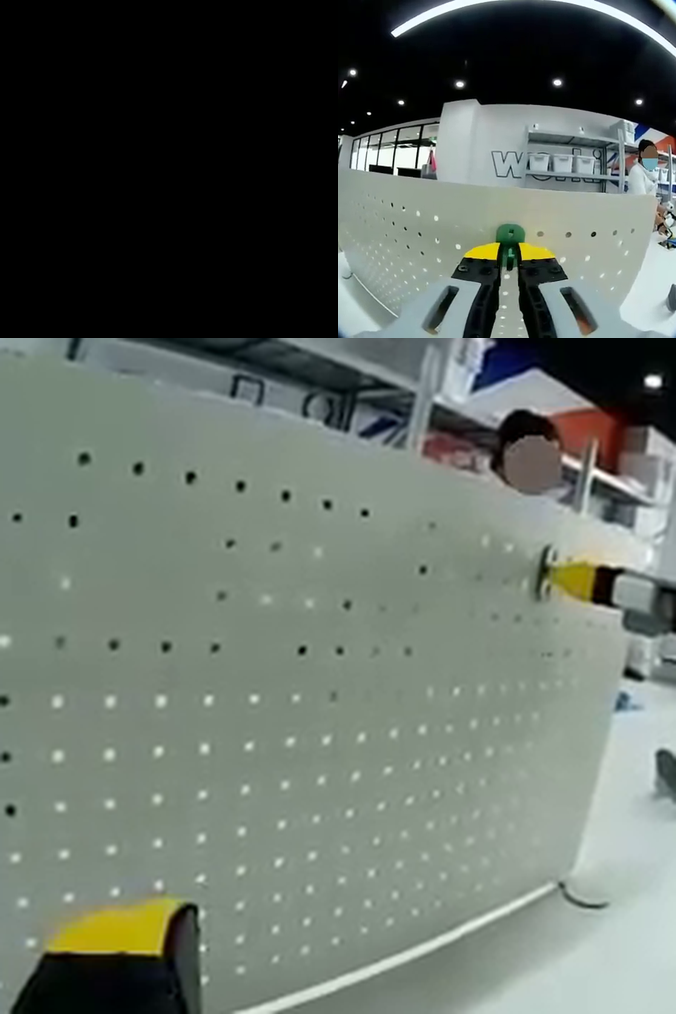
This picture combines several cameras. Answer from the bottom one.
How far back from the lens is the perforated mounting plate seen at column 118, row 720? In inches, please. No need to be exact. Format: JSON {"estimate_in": 11}
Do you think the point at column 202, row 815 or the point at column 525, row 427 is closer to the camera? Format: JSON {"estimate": "point at column 202, row 815"}
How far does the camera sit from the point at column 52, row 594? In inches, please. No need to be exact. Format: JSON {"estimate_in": 9}
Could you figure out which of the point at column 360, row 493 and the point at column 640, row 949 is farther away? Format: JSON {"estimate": "point at column 640, row 949"}
